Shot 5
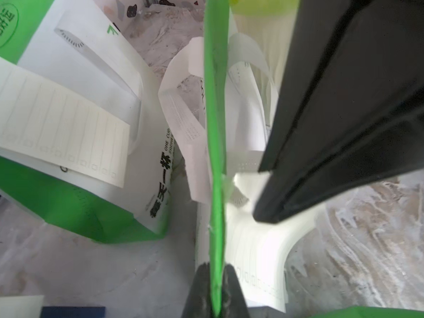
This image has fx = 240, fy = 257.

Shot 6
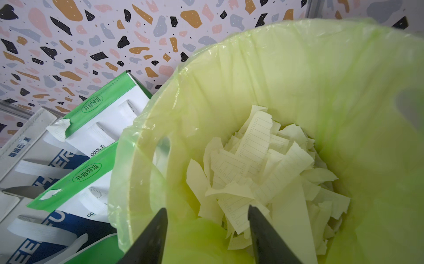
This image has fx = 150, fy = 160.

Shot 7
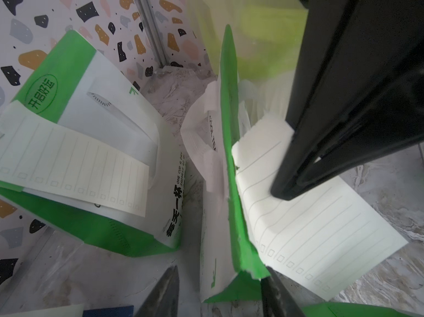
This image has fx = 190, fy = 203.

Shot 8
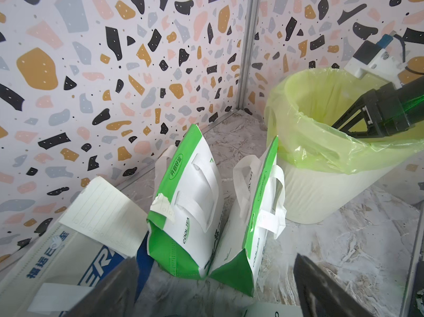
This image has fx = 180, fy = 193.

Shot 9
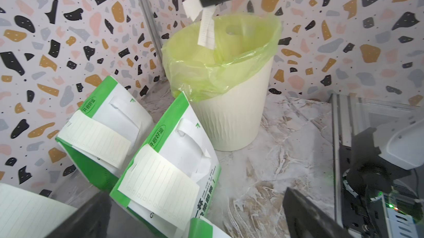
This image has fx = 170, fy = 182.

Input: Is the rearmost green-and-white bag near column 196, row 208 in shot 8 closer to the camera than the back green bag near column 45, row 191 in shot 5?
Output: no
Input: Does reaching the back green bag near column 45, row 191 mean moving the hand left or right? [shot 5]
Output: left
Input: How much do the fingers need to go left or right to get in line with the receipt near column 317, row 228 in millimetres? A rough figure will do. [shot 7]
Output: right 58 millimetres
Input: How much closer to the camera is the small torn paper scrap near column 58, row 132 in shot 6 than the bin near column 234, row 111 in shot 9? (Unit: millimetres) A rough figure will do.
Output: 118 millimetres
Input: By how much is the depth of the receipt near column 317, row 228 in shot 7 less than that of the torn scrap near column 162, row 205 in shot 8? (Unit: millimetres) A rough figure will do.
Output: 123 millimetres
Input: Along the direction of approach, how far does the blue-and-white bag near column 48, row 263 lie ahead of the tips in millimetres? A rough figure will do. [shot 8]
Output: roughly 74 millimetres
